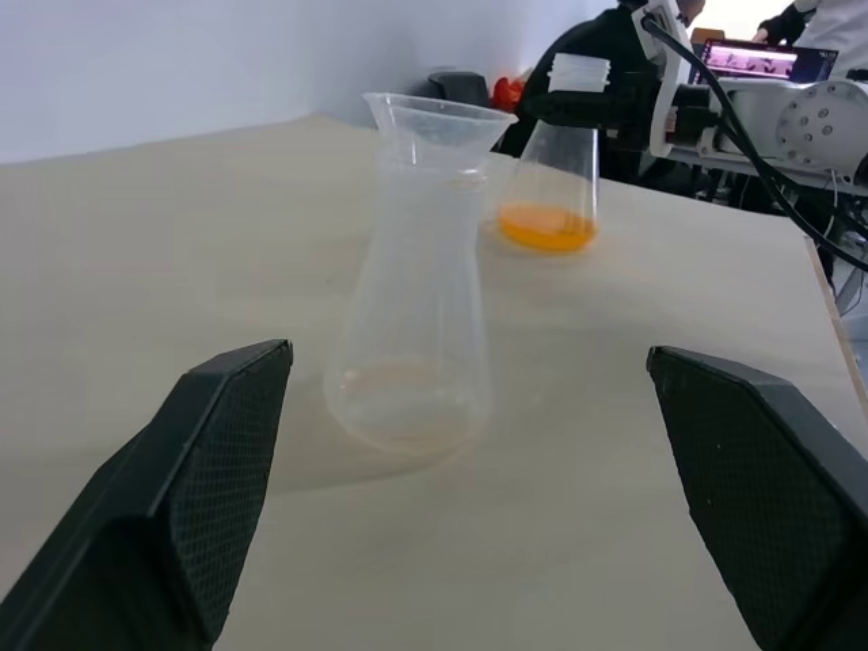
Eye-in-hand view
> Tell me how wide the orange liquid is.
1.4 inches
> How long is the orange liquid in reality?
3.2 inches
